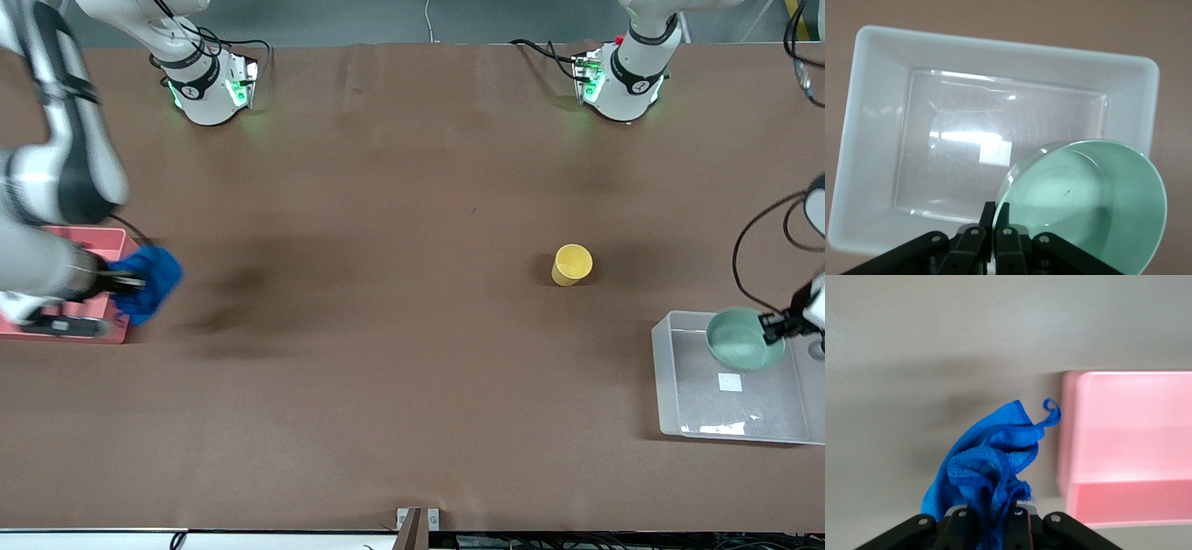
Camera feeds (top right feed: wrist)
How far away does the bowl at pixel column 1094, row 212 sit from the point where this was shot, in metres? 0.197m
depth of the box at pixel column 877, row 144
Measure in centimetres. 28.2cm
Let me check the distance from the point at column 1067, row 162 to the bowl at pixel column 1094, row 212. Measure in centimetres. 5.1cm
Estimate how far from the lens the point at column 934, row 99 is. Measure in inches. 13.0in
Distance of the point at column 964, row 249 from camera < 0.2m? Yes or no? yes
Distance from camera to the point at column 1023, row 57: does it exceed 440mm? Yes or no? no
